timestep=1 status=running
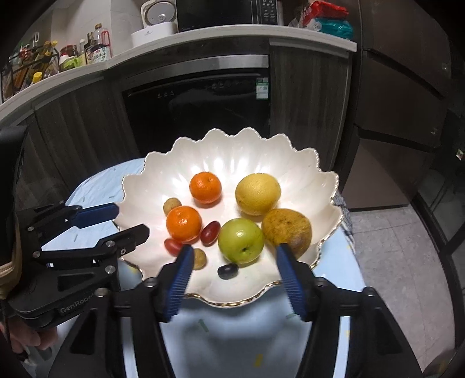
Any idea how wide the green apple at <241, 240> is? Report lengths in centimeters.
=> Roughly 4.7 cm.
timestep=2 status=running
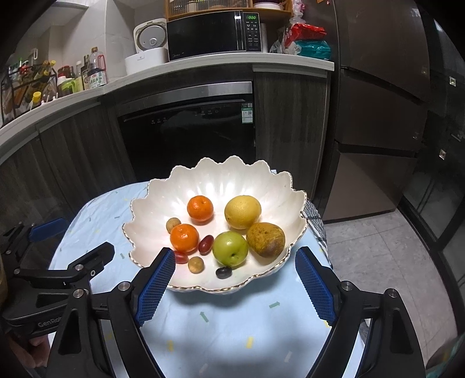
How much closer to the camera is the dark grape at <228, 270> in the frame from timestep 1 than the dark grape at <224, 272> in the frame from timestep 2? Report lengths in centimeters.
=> 4.8 cm.
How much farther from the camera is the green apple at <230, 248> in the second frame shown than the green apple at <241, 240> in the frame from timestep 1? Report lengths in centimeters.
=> 5.3 cm.
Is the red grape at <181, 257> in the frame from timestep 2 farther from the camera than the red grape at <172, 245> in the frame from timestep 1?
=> Yes.
